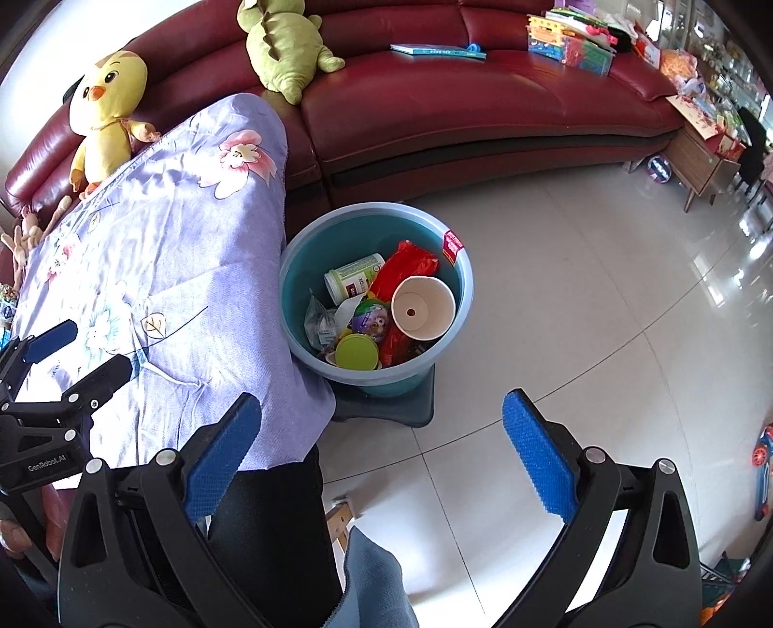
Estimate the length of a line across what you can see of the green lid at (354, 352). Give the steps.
True size ≈ 5.3 cm
Opposite edges: (335, 352), (378, 352)
Size in pixels = 378 − 335 = 43 px
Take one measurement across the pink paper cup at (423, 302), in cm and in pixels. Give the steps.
True size ≈ 7.2 cm
Opposite edges: (423, 276), (423, 341)
Size in pixels = 341 − 276 = 65 px
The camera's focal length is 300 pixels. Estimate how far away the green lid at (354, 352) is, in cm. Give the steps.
Depth = focal length × true size ÷ size in pixels = 300 × 5.3 ÷ 43 = 37.0 cm
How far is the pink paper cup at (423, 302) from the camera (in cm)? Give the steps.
Depth = focal length × true size ÷ size in pixels = 300 × 7.2 ÷ 65 = 33.2 cm
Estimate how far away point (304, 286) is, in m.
0.397
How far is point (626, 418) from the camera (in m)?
0.570
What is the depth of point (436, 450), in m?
0.623
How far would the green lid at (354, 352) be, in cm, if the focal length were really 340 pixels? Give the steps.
Depth = focal length × true size ÷ size in pixels = 340 × 5.3 ÷ 43 = 41.9 cm
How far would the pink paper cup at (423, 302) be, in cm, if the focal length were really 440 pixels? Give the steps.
Depth = focal length × true size ÷ size in pixels = 440 × 7.2 ÷ 65 = 48.7 cm
